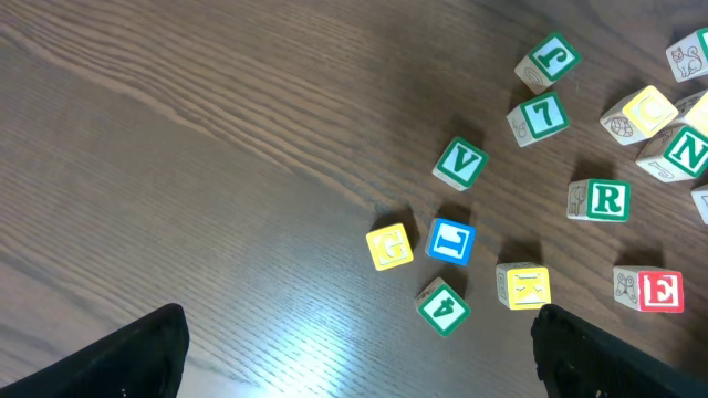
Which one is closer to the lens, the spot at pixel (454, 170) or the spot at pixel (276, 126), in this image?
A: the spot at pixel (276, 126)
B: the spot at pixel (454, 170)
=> B
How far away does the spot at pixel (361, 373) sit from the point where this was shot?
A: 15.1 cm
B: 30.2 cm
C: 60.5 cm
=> B
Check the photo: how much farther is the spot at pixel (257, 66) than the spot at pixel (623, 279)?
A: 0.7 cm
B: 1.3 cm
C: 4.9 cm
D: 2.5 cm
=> C
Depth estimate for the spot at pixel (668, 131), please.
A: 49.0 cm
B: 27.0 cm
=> B
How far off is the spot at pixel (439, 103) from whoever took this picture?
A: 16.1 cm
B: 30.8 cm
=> B
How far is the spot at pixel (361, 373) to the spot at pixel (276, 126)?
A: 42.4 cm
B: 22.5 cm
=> B
